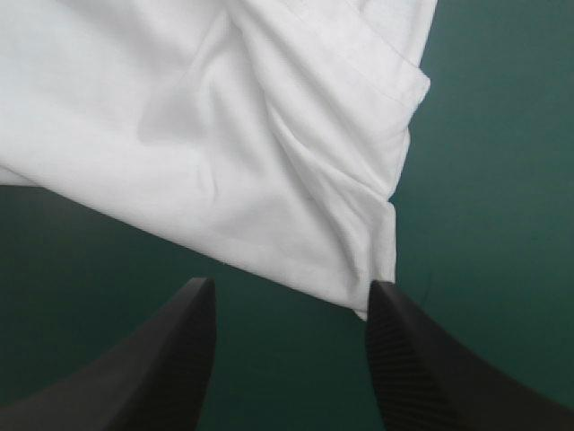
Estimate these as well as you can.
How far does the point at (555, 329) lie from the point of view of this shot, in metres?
0.235 metres.

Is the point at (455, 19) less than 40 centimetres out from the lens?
Yes.

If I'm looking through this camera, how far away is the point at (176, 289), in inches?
10.3 inches.

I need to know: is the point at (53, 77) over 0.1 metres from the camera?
Yes.

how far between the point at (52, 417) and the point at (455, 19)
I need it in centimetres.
23.1 centimetres.

